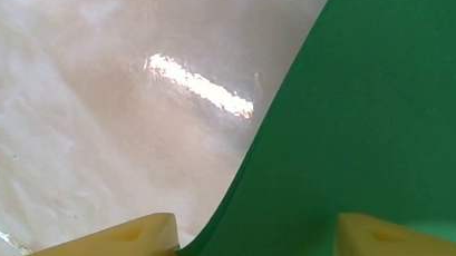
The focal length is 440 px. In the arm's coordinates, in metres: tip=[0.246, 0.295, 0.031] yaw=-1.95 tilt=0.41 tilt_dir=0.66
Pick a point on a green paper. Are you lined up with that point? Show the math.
Green paper: at (440, 107)
Going straight down, the gripper lands at: (275, 203)
Offset right in the picture ≈ 0.034 m
Offset up in the picture ≈ 0.028 m
Picture right, in the arm's axes = (cos(yaw), sin(yaw)) = (cos(-1.95), sin(-1.95)) = (-0.370, -0.929)
Picture up, in the arm's axes = (-sin(yaw), cos(yaw)) = (0.929, -0.370)
Move = offset right × picture right + offset up × picture up = 0.034 × (-0.370, -0.929) + 0.028 × (0.929, -0.370) = (0.013, -0.042) m
New position = tip + move = (0.246, 0.295) + (0.013, -0.042) = (0.259, 0.253) m
Distance to move = √(0.013² + (-0.042)²) = 0.044 m
Lined up (within 0.02 m)? 0.044 ≥ 0.02, so no
